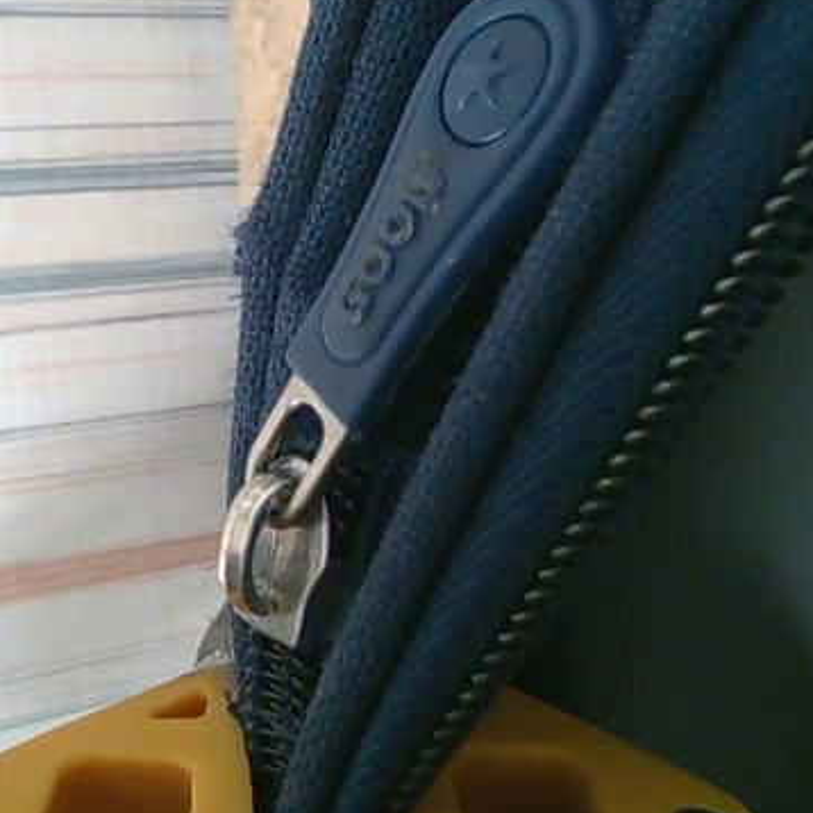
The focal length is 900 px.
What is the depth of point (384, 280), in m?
0.066
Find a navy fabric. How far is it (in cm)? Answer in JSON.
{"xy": [811, 21], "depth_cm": 5.0}
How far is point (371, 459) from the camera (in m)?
0.069
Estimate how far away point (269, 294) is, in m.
0.078
